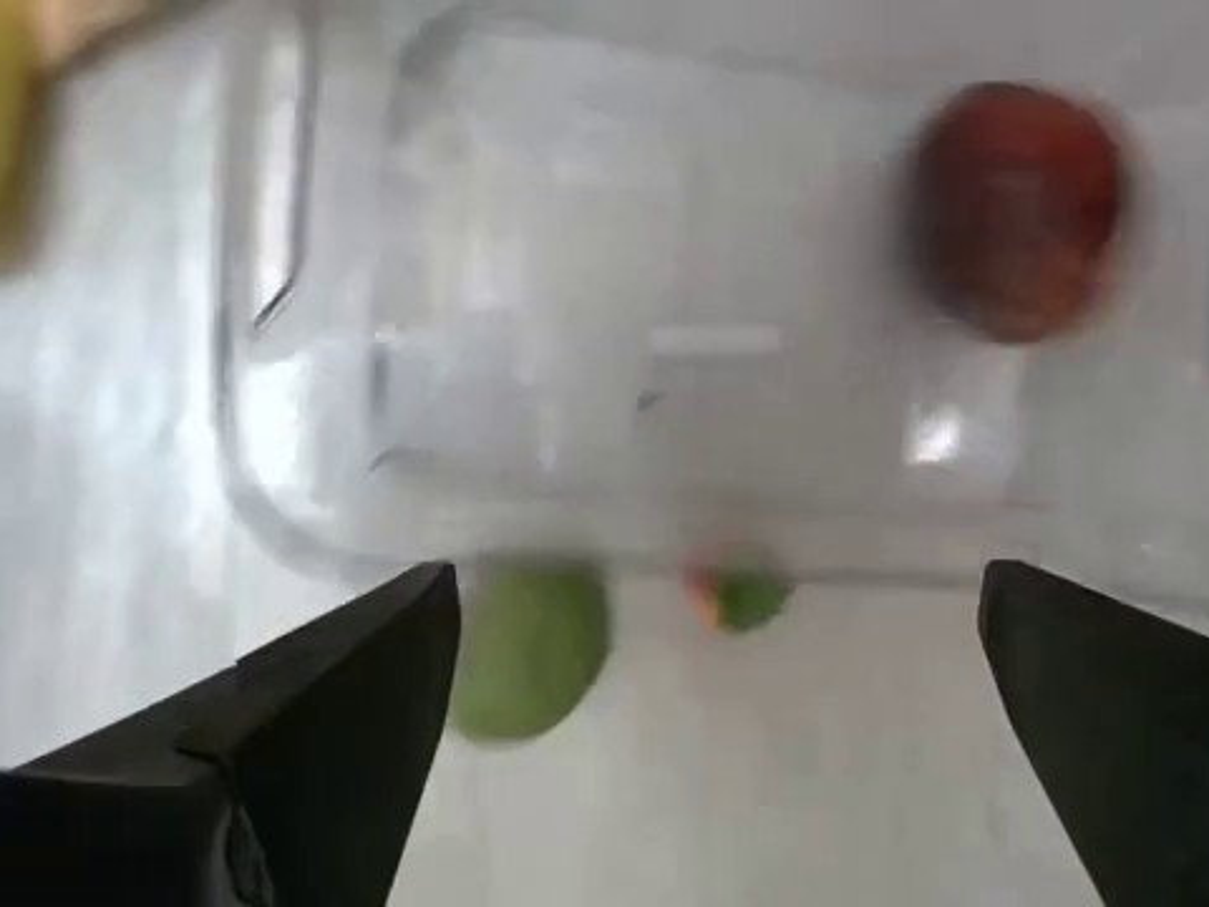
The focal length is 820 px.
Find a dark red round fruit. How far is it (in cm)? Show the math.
Location: (1021, 175)
Opposite edges: (991, 336), (1037, 89)
Span in the image = sqrt((1037 - 991)^2 + (336 - 89)^2) = 251 px
Real span: about 7.5 cm
Distance from the camera = focal length * real span / span in the image = 820 * 7.5 / 251 = 24.5 cm
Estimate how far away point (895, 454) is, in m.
0.291
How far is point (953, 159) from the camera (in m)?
0.245
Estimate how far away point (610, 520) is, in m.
0.273
